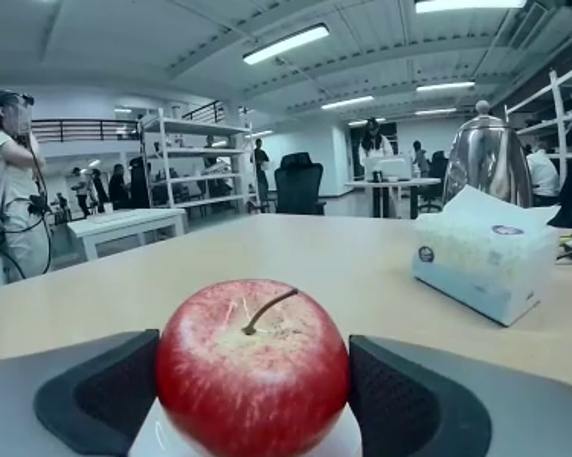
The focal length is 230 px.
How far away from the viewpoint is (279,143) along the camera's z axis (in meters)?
5.22

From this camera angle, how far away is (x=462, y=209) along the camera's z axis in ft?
0.76

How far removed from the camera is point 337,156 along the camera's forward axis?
16.157 feet

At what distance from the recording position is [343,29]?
100.30 inches

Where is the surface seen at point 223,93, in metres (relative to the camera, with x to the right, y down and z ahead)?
(-1.177, -2.670, 4.034)

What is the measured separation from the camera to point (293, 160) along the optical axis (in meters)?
2.22

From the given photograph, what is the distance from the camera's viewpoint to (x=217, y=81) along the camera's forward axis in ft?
12.20

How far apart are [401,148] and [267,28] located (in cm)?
433.2

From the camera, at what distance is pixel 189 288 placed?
0.29 meters

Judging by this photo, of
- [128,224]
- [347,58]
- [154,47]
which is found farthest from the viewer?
[347,58]

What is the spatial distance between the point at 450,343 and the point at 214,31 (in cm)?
345.5

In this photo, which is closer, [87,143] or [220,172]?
[220,172]

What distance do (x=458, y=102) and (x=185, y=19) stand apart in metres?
5.79

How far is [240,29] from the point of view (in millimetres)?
2170

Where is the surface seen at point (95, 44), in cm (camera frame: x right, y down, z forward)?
(-224.3, -227.3, 177.3)

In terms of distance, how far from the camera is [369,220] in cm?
60.9

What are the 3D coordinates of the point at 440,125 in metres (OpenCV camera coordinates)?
(3.699, -2.393, 4.783)

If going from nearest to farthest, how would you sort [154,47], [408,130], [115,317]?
[115,317]
[154,47]
[408,130]

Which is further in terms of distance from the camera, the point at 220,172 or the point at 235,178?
the point at 235,178

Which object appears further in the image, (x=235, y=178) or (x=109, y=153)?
(x=109, y=153)

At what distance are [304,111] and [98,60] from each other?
4.10m

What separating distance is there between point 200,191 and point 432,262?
14.518 feet

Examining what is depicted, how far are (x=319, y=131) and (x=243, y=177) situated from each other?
6.527 ft
